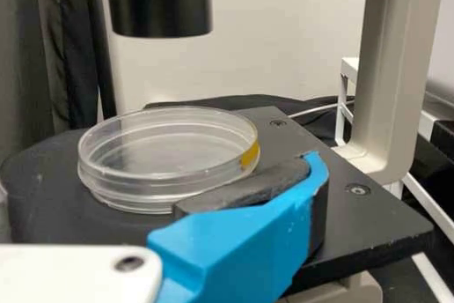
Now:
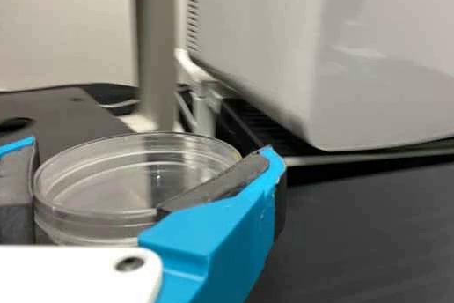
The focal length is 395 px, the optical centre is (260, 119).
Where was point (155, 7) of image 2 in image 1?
out of view
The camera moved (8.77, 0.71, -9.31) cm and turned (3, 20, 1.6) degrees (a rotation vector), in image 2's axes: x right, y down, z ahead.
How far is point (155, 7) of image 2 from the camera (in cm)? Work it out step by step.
Same point in image 1: out of view, so can't triangulate
Depth by eye ≈ 31.9 cm
